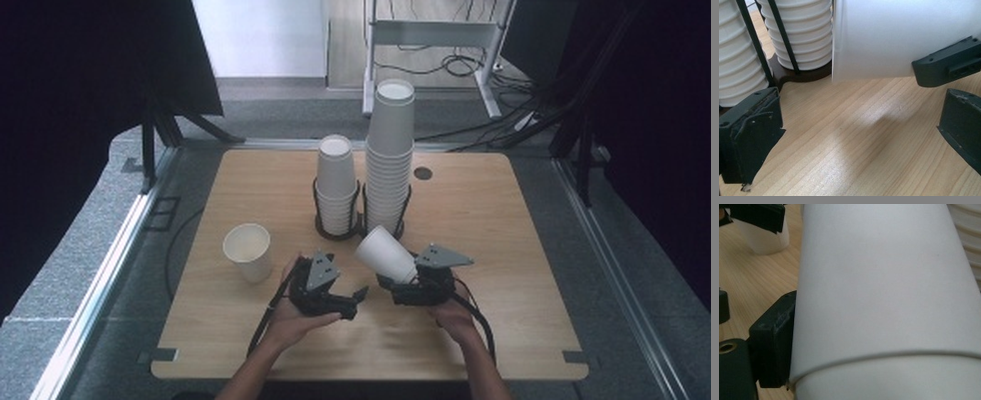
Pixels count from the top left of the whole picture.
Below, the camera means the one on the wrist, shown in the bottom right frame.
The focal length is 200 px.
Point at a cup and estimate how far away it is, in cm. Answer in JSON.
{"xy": [888, 282], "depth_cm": 5.6}
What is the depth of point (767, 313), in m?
0.072
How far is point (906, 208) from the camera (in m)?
0.067
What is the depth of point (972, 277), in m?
0.068
